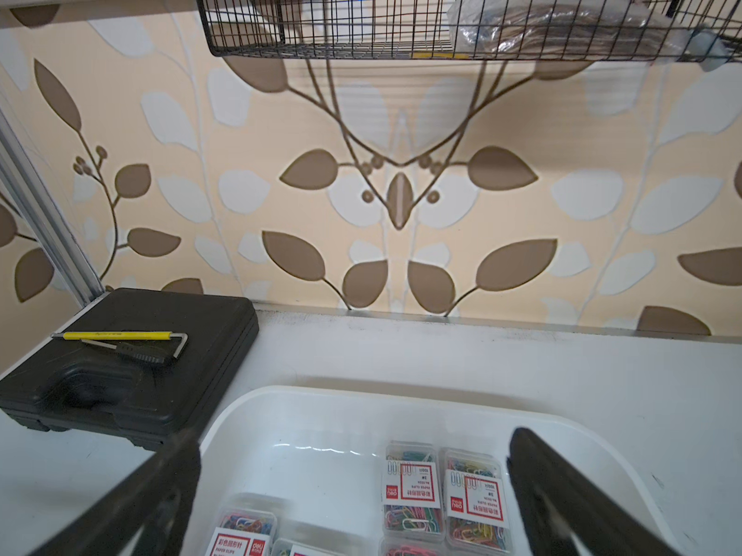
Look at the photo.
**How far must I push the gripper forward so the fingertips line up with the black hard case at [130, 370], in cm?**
Still 21.2 cm.

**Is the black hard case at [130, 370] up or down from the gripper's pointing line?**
It's down in the gripper's frame.

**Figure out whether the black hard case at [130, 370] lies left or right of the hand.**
Left, as far as I can tell.

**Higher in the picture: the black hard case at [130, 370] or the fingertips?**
The black hard case at [130, 370] is higher in the picture.

